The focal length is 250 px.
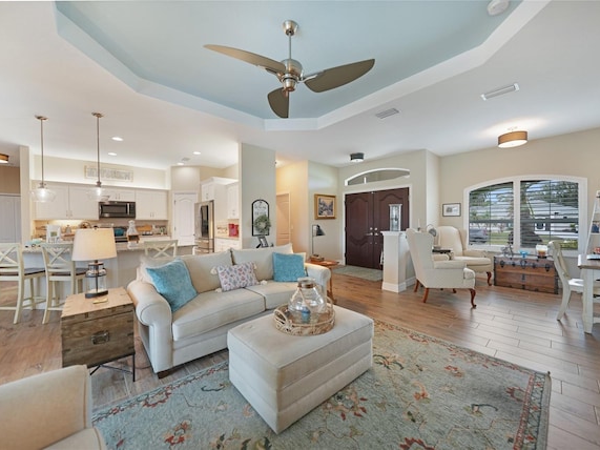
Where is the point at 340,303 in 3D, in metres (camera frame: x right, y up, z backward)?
(0.65, -1.23, -3.91)

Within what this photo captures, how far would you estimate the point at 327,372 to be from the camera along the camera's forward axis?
5.81ft

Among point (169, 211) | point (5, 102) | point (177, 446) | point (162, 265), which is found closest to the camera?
point (177, 446)

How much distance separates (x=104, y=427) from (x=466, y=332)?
11.1ft

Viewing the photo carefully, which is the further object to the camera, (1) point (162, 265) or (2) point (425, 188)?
(2) point (425, 188)

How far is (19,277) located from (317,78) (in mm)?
4369

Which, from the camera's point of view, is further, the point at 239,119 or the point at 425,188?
the point at 425,188

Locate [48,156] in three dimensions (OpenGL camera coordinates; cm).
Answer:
(-566, 155, -567)

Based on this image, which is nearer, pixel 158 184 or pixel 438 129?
pixel 438 129

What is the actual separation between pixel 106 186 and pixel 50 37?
5096 millimetres

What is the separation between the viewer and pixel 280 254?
3.47 meters

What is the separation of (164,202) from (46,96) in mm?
4180

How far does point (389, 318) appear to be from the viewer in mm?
3290

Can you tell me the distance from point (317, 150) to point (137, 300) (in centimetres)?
430

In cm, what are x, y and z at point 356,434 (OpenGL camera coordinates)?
(35, -128, -152)

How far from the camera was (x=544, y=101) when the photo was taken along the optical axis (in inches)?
126

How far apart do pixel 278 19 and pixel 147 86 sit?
1873mm

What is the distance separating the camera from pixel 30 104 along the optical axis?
3.24 meters

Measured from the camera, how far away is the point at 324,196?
6.71 m

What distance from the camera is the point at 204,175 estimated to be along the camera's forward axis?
6868 millimetres

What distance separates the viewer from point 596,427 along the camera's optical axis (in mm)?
1554

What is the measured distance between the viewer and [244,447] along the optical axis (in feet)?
4.77

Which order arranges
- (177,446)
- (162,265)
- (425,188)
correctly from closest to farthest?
1. (177,446)
2. (162,265)
3. (425,188)
